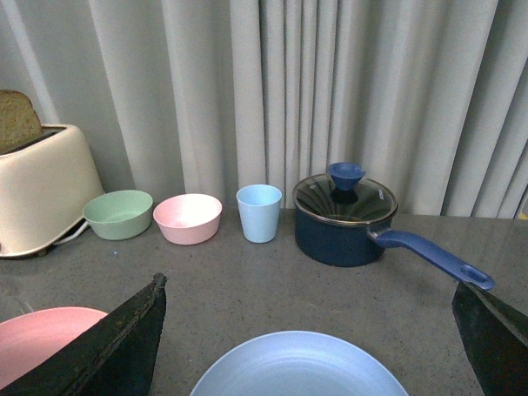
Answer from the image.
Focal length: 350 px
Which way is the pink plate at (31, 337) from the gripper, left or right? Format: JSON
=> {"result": "left"}
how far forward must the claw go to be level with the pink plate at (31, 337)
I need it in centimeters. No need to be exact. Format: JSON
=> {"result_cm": 20}
